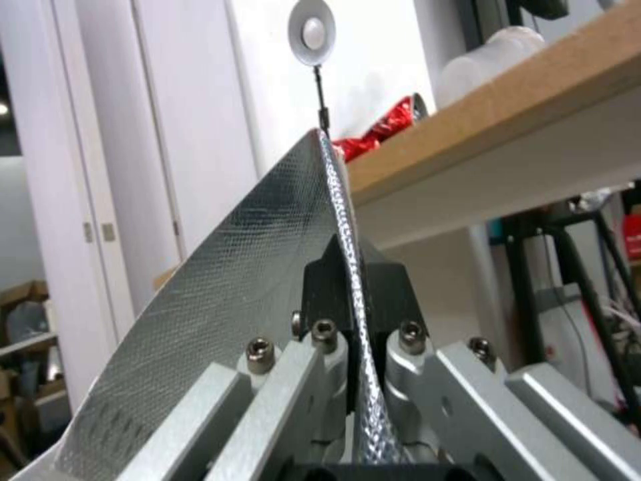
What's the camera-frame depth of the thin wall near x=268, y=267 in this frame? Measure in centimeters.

Around 17.4 centimeters.

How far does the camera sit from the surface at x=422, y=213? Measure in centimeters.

Around 30.2 centimeters.

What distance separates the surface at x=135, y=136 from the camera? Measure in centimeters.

Around 127.2 centimeters.

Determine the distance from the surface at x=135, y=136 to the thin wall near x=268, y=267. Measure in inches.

Around 53.0 inches.

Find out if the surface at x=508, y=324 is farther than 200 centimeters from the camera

No.

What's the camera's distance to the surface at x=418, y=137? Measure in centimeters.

Around 21.9 centimeters.

